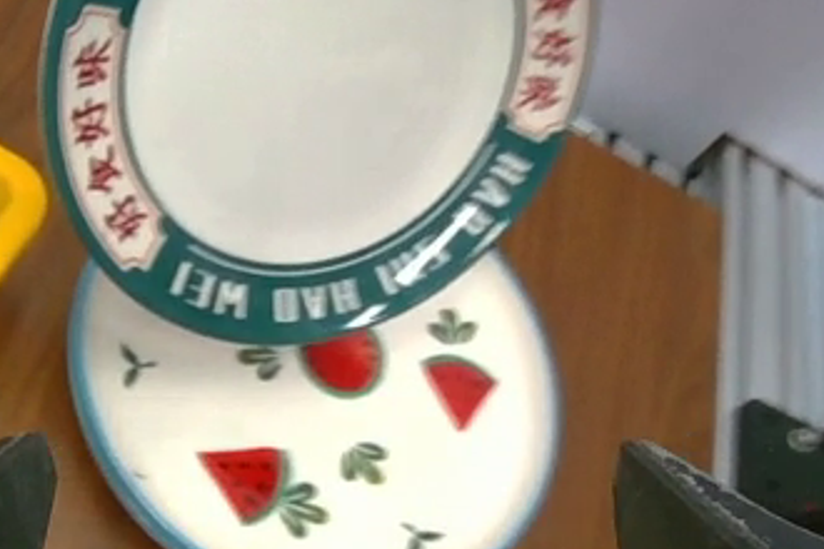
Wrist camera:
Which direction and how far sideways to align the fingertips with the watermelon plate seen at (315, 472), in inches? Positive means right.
-0.7
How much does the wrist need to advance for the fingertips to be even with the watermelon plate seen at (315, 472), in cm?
12.5
